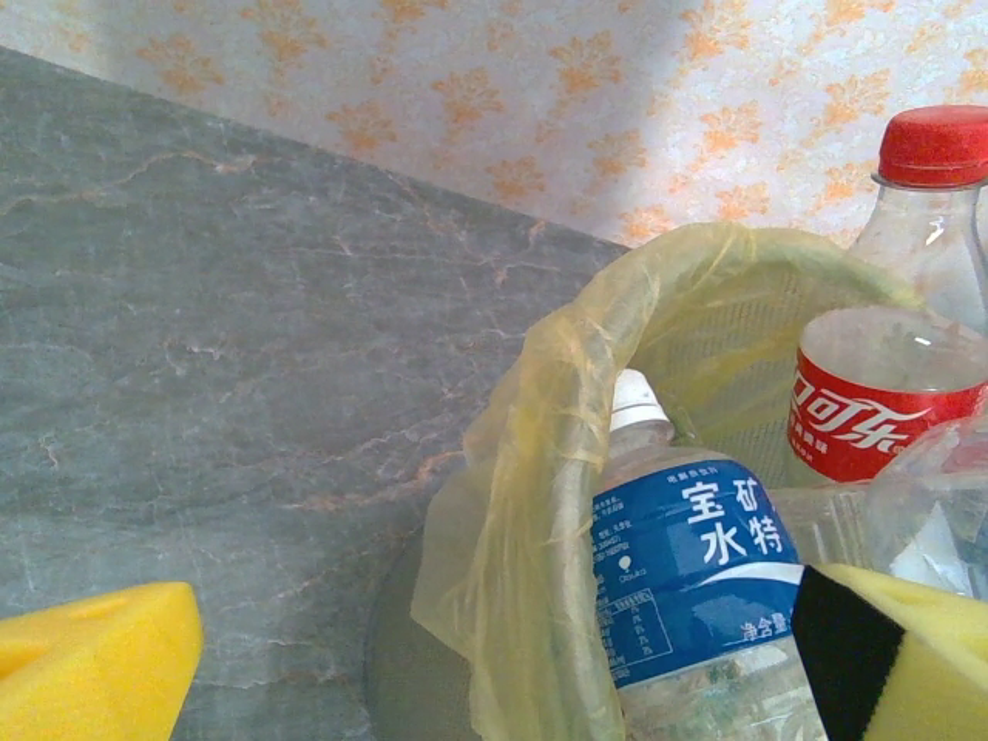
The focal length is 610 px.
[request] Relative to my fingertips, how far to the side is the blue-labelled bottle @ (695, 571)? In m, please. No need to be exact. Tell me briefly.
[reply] 0.05 m right, more or less.
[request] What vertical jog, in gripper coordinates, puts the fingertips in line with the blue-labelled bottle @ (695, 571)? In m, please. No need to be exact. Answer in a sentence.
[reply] Shift 0.04 m down.
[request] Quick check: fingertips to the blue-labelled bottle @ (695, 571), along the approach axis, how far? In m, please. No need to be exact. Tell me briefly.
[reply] Roughly 0.04 m.
